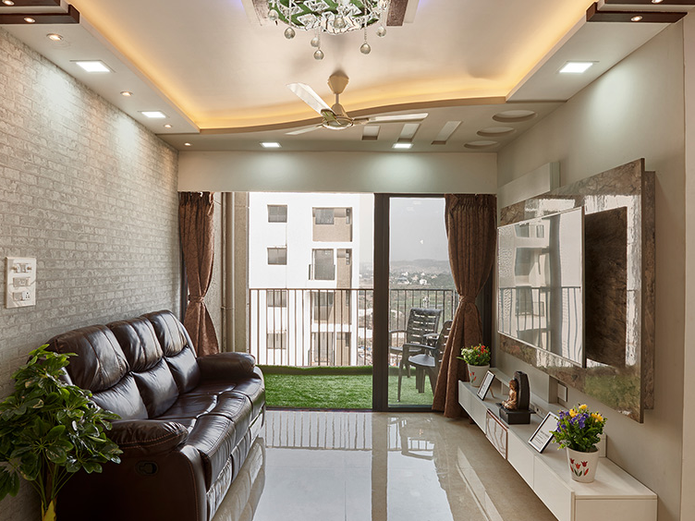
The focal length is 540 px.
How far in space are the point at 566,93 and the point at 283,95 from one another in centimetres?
201

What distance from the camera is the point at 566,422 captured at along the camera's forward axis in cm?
283

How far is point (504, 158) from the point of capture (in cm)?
518

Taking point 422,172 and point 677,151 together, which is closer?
point 677,151

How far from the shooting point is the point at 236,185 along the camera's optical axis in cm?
532

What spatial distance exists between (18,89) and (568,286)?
313 cm

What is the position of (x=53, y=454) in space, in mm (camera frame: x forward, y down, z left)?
(2251, 823, 1245)

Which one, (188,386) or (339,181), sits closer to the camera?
(188,386)

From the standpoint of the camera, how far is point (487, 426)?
13.6 feet

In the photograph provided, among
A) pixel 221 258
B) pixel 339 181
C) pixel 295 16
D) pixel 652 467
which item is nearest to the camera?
pixel 295 16

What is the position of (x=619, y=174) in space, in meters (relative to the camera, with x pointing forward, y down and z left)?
(2.77, -0.44, -1.37)

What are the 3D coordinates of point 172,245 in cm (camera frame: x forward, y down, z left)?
(520, -15, 170)

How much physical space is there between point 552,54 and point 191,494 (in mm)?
2951

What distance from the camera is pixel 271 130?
4484 millimetres

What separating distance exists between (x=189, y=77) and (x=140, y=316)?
1.90 m

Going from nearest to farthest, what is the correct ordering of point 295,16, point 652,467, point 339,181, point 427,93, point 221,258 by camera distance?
point 295,16 → point 652,467 → point 427,93 → point 339,181 → point 221,258

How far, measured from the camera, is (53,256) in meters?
3.07

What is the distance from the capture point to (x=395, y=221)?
18.0 ft

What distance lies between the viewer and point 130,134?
4.18 metres

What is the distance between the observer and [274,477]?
3.76 m

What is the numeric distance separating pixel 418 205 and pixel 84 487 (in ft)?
12.6

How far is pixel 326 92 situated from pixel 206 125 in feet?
4.17

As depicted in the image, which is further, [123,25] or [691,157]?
[123,25]
